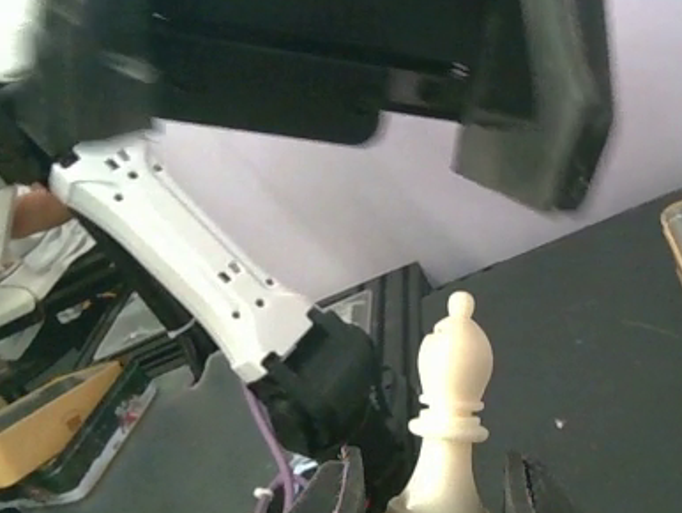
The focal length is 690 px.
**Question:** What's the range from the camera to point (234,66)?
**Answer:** Approx. 15.2 cm

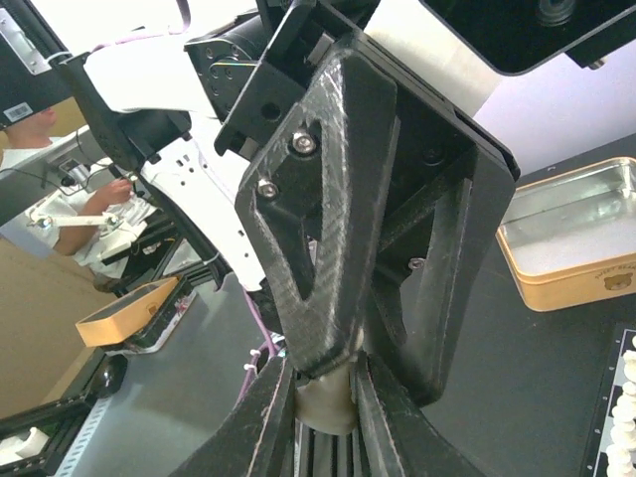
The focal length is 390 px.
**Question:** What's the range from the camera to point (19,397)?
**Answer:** Approx. 220.0 cm

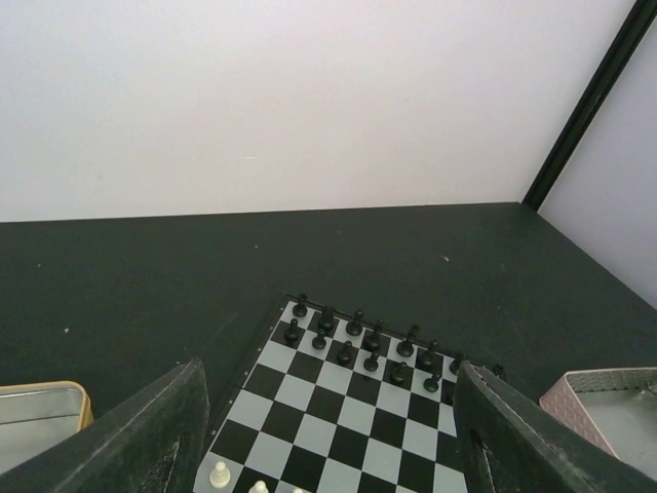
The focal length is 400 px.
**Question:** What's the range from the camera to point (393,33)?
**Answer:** Approx. 55.7 cm

